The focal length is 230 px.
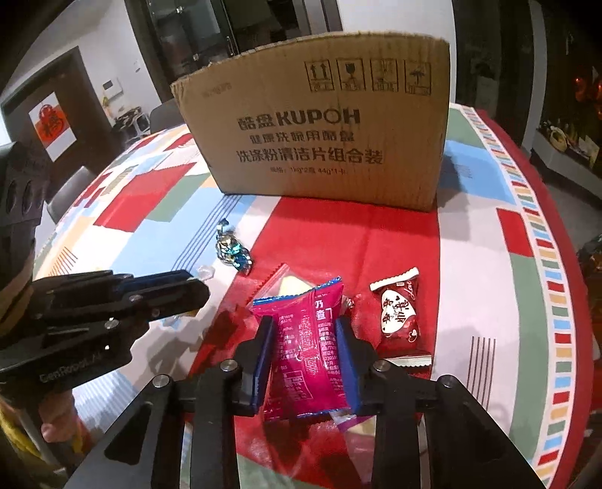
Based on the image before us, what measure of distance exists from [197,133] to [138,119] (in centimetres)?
221.3

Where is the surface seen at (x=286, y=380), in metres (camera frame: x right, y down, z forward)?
(-0.009, 0.063, 0.108)

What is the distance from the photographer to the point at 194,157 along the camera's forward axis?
0.382 metres

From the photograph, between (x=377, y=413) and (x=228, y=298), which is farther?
(x=228, y=298)

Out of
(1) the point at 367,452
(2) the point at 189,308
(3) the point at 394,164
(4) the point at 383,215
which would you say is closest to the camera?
(1) the point at 367,452

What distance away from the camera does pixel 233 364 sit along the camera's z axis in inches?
3.04

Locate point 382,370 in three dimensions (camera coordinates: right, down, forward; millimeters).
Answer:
(28, 41, 74)

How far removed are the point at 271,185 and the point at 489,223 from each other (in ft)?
0.724

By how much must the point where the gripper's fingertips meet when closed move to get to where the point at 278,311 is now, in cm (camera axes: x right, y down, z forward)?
(-1.6, -0.6, 0.1)

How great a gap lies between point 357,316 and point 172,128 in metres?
0.925

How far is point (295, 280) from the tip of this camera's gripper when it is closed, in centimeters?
4.0

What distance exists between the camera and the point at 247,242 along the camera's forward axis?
0.676 ft

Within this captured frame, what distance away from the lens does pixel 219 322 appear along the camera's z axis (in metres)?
0.163

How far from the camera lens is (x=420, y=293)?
0.146m

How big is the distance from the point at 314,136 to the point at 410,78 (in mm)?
87

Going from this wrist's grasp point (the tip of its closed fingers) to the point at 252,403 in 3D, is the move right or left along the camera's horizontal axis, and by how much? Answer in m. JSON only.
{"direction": "left", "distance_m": 0.018}

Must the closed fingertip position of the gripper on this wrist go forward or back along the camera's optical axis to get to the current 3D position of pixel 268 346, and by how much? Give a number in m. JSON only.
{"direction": "back", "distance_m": 0.034}

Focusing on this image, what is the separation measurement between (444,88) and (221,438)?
195 millimetres

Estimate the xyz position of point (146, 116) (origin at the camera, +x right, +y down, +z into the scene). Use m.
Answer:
(-1.488, -1.344, 1.501)

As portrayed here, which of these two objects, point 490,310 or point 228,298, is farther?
point 228,298

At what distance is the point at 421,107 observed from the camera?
0.112 m

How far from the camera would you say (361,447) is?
0.090m

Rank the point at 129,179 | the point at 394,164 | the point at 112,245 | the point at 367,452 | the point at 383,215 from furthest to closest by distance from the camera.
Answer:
1. the point at 129,179
2. the point at 112,245
3. the point at 383,215
4. the point at 394,164
5. the point at 367,452

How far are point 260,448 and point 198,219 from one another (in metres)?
0.236

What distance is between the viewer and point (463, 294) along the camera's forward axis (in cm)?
13.6

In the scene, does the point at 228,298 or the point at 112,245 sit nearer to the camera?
the point at 228,298

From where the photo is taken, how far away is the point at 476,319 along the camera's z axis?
4.84 inches
